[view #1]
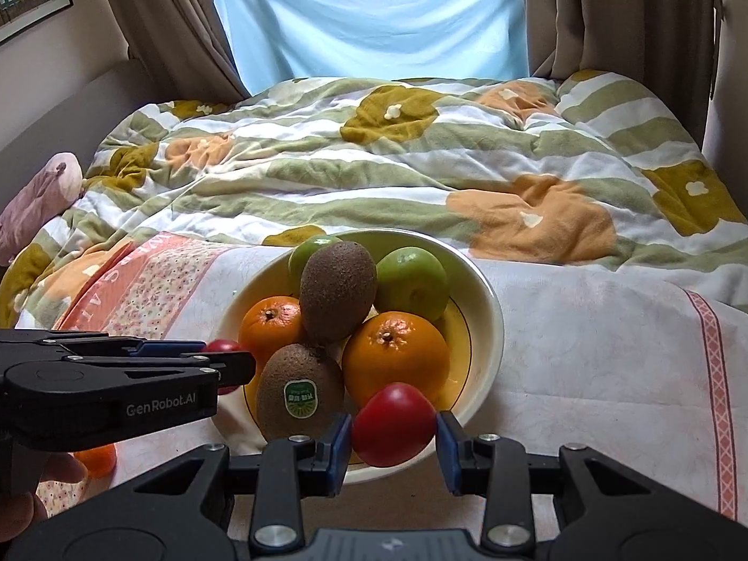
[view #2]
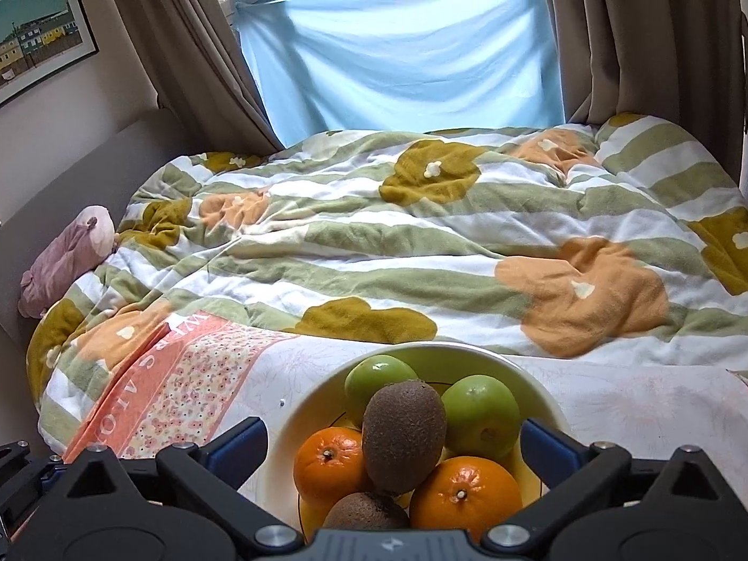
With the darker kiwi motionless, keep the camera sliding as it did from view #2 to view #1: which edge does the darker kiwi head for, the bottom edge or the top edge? The top edge.
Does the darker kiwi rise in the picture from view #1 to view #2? No.
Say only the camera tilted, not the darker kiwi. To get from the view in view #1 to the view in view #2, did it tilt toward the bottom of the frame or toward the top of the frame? Toward the top of the frame.
